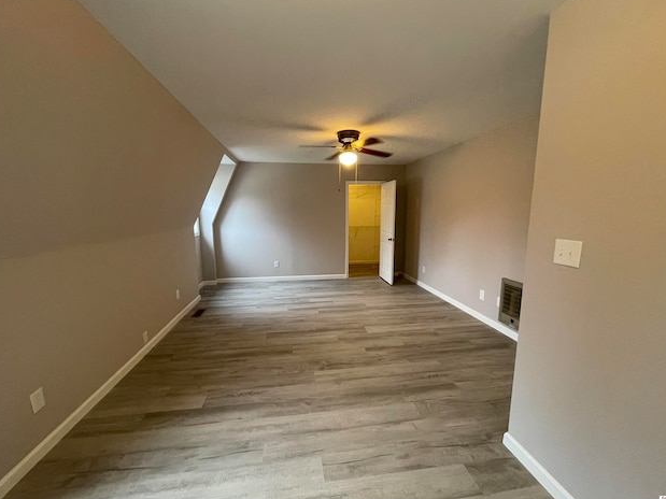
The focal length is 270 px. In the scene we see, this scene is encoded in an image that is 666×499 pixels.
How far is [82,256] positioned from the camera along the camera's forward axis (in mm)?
1879

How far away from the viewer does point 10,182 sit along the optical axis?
121cm

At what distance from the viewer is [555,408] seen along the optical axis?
4.37 feet

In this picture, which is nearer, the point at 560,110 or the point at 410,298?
the point at 560,110

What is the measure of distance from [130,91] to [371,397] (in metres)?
2.65

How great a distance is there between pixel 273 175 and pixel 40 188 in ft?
13.0

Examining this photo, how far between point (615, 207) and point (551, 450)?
121 cm

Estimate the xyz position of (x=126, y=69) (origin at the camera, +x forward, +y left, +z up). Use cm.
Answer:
(159, 122, 106)

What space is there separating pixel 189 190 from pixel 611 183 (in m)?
3.58

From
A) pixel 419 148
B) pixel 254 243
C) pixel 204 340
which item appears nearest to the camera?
pixel 204 340

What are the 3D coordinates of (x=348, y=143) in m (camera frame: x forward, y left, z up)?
(3.03, -0.17, 1.18)

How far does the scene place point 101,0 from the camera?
1.20 meters

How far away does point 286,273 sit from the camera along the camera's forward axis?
5.49 meters

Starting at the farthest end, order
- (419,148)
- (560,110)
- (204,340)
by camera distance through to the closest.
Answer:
1. (419,148)
2. (204,340)
3. (560,110)

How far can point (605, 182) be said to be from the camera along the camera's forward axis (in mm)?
1099

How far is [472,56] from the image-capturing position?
166 centimetres

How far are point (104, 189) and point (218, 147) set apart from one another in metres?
1.93

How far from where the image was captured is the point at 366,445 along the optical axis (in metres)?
1.61

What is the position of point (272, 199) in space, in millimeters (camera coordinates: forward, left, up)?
(5212, 1167, 965)

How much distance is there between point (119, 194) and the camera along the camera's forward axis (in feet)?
6.65

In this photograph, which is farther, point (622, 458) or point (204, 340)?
point (204, 340)

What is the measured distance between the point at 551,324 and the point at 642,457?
529 mm
